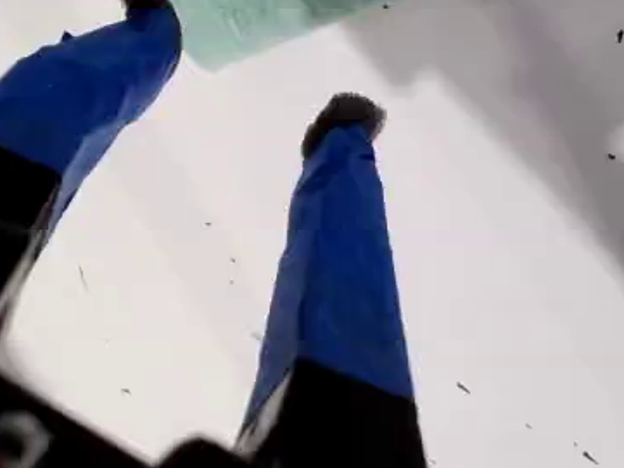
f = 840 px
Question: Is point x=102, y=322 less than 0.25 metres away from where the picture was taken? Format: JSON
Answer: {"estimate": false}

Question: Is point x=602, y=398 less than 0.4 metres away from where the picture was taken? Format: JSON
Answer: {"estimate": true}

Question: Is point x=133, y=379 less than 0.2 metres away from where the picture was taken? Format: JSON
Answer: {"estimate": false}

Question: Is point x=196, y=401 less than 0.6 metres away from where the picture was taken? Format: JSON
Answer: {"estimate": true}

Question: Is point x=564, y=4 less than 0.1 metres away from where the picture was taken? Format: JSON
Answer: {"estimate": false}

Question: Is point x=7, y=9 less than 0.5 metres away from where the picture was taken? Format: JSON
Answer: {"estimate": true}

